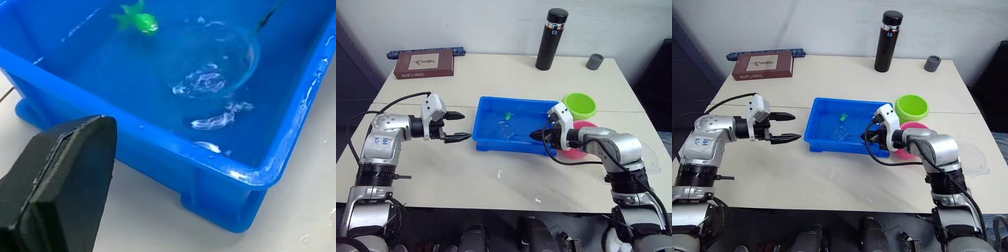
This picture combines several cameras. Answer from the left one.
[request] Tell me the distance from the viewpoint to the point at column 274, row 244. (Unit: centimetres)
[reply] It's about 20.1 centimetres away.
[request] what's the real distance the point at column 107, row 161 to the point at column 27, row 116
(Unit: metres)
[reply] About 0.184 metres, straight-line.
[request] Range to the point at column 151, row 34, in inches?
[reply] Close to 11.0 inches.
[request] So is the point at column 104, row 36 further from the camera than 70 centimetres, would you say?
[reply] no
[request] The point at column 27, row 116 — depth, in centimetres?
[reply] The point at column 27, row 116 sits about 25.4 centimetres away.
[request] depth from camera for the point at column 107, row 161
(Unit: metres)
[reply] It's about 0.092 metres away.
